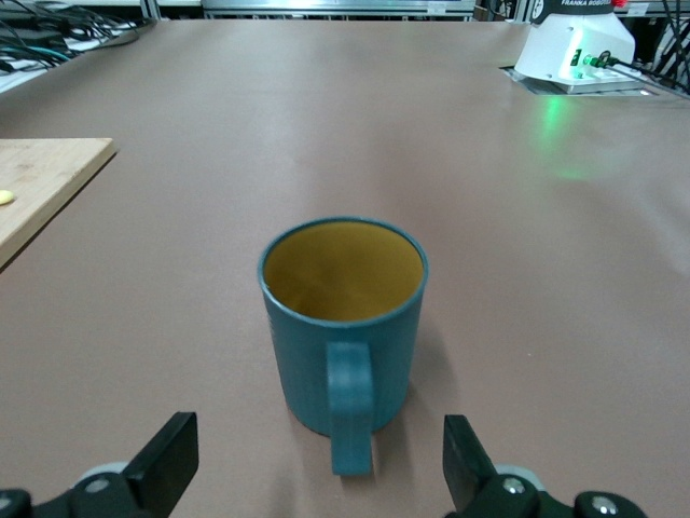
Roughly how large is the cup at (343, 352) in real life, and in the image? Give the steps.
Actual size: about 13.1 cm
Edge pixels: (343, 217), (343, 474)
Size in the image = 474 - 217 = 257 px
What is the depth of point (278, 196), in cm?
44.6
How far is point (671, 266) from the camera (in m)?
0.354
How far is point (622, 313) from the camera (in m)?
0.308
